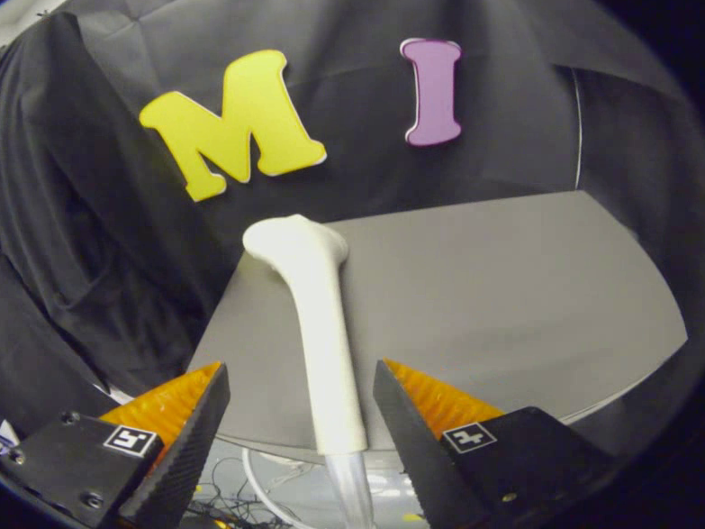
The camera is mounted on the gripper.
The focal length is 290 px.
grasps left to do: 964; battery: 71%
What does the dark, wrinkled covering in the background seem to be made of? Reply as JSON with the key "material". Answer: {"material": "fabric"}
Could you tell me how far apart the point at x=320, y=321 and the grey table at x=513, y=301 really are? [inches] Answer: about 6.4 in
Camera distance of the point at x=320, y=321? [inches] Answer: about 7.9 in
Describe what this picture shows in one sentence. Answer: A gripper's two jaws reach toward a long, pale, bone-shaped object lying on a flat surface, with two cut-out letters on dark cloth behind it.
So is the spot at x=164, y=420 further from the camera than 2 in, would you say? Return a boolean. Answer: true
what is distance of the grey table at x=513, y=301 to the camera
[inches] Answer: about 8.5 in
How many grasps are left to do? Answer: 964 grasps
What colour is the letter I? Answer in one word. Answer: Purple
